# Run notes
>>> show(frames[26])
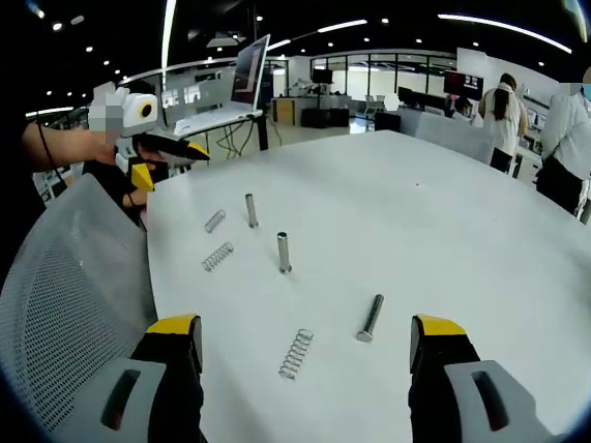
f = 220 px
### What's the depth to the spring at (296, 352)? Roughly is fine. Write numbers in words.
one hundred eighty-six millimetres

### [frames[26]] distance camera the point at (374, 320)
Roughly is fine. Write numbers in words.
two hundred one millimetres

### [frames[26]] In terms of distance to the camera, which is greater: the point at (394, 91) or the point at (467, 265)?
the point at (394, 91)

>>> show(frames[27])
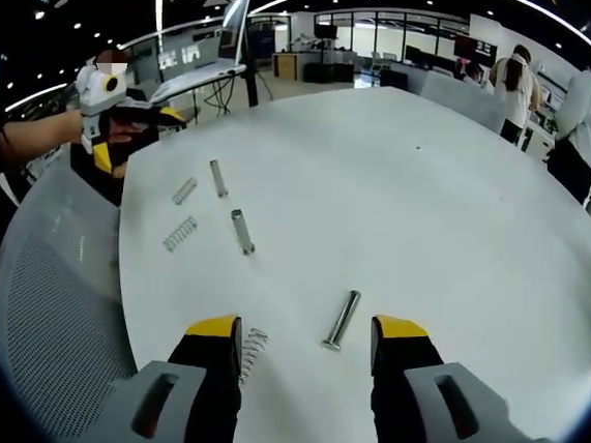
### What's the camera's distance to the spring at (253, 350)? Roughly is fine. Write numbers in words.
one hundred sixty-six millimetres

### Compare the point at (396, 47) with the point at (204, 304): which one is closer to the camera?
the point at (204, 304)

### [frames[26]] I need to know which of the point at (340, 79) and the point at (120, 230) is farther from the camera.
the point at (340, 79)

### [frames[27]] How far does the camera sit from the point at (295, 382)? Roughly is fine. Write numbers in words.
one hundred forty-five millimetres

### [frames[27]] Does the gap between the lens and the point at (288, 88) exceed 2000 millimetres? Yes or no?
yes

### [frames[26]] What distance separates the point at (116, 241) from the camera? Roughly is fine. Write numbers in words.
two hundred sixty-four millimetres

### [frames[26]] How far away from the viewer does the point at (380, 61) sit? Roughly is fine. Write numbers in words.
four thousand four hundred nine millimetres

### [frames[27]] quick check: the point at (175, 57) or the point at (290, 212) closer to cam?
the point at (290, 212)

